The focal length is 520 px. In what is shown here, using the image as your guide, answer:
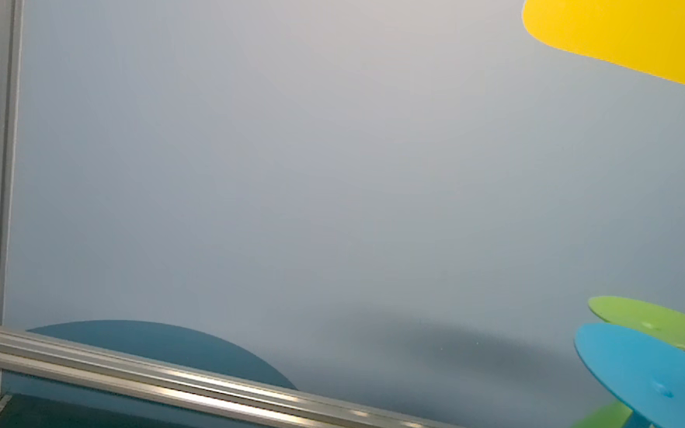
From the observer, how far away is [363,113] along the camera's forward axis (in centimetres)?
52.5

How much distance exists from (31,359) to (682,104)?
27.48 inches

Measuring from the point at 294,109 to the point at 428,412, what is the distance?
369 millimetres

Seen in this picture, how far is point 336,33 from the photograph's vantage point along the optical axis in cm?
49.9

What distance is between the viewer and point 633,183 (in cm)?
58.2

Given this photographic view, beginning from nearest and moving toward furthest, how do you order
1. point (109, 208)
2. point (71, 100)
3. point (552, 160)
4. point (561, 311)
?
point (71, 100) → point (109, 208) → point (552, 160) → point (561, 311)

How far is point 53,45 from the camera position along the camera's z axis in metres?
0.470

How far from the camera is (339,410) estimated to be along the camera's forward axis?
586mm

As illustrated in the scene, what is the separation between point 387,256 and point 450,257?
0.068 m

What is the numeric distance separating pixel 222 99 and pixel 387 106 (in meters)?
0.163

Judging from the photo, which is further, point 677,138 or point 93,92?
point 677,138

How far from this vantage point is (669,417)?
0.223 m

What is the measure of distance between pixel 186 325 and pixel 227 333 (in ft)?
0.152

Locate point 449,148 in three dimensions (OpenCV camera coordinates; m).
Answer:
(0.102, -0.059, 0.546)

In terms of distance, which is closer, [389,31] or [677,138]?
[389,31]

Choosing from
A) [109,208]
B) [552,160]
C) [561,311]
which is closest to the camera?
[109,208]

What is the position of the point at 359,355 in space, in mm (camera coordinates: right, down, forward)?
(13, 152, 607)

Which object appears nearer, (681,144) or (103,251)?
(103,251)

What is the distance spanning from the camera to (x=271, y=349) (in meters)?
0.593

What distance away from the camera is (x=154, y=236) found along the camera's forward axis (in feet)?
1.761

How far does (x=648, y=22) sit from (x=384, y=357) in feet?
1.332

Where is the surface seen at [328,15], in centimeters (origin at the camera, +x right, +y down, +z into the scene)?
(-1.8, -17.2, 49.4)

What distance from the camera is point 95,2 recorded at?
46.4 centimetres
